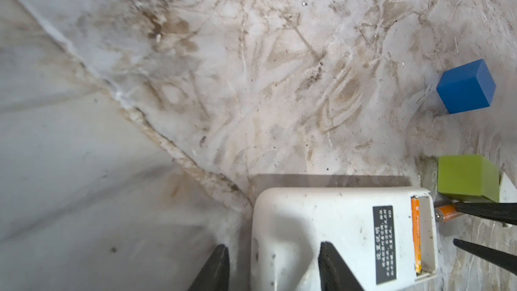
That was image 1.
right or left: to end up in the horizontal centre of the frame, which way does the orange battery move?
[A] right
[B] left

B

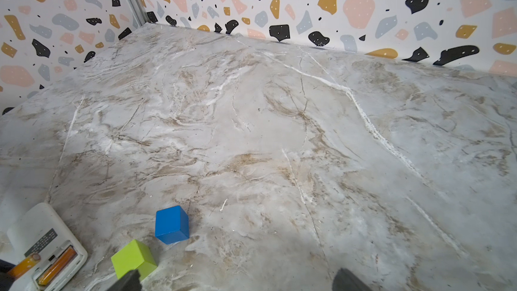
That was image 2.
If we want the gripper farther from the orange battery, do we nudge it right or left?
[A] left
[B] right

B

